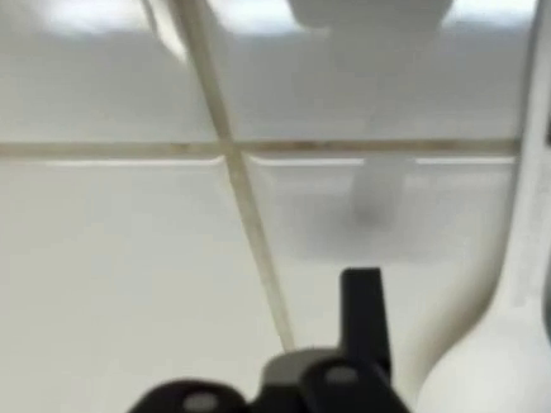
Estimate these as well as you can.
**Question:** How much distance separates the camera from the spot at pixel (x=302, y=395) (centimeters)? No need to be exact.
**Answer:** 12 centimeters

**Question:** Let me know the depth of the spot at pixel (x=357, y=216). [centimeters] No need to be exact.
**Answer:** 16 centimeters

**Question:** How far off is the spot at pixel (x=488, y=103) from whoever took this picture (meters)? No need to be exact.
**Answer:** 0.14 meters

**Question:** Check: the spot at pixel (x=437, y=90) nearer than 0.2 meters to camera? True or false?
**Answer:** true

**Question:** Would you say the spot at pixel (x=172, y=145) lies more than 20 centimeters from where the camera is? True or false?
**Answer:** false

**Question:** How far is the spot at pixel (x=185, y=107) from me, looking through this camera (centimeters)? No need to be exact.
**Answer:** 15 centimeters

